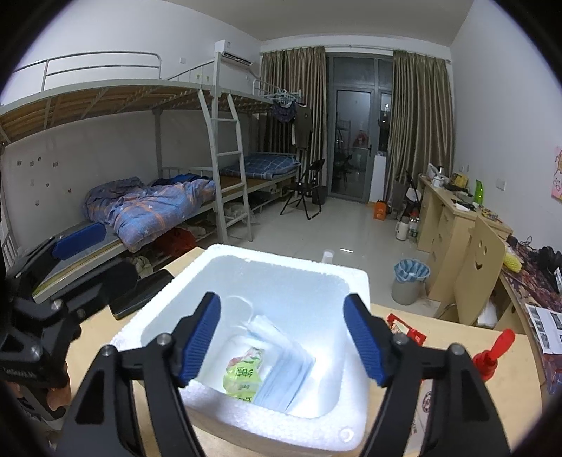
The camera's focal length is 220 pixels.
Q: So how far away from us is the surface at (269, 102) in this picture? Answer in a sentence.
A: I'd estimate 221.0 centimetres.
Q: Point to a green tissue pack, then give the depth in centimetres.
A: (243, 372), 19.7 centimetres
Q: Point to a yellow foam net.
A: This photo doesn't show any yellow foam net.
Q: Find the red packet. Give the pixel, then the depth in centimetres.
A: (403, 327), 28.5 centimetres
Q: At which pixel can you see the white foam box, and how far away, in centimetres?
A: (299, 270), 21.3 centimetres
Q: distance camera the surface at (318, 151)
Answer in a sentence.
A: The surface at (318, 151) sits about 327.8 centimetres away.
